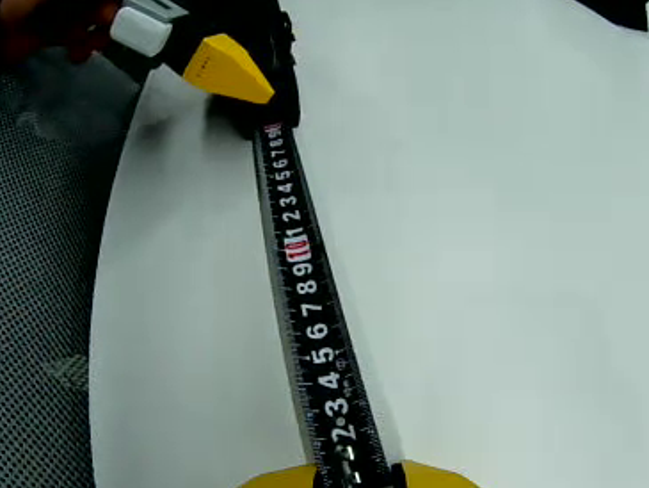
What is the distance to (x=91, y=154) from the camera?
0.259m

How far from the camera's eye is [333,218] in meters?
0.183

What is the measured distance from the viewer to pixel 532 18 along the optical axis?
12.06 inches

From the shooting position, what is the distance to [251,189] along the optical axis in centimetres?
20.3

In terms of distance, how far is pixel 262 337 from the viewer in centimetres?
15.4

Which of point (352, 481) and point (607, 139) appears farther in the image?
point (607, 139)

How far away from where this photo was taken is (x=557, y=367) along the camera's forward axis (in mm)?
125

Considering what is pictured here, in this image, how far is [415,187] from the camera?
7.34 inches

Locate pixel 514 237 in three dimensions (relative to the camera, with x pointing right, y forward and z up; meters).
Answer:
(0.089, 0.162, 0.004)

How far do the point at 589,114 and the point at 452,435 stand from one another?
0.235 metres

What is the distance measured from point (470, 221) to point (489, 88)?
0.126 metres

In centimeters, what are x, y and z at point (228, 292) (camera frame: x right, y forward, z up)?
(-4.4, 16.9, -2.2)

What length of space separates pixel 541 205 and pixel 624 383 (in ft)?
0.322

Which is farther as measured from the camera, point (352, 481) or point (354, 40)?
point (354, 40)

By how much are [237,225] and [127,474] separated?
0.133 m

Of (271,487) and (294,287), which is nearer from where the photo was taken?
(271,487)

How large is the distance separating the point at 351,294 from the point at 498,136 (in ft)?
0.439

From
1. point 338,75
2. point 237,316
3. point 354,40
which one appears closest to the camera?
point 237,316

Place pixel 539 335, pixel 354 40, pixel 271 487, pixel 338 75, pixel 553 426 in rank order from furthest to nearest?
1. pixel 354 40
2. pixel 338 75
3. pixel 539 335
4. pixel 553 426
5. pixel 271 487

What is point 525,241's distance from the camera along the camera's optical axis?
16.0 cm

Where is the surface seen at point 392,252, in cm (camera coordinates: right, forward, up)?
(3.0, 16.7, -0.4)

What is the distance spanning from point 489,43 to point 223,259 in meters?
0.278

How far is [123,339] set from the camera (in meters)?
0.164
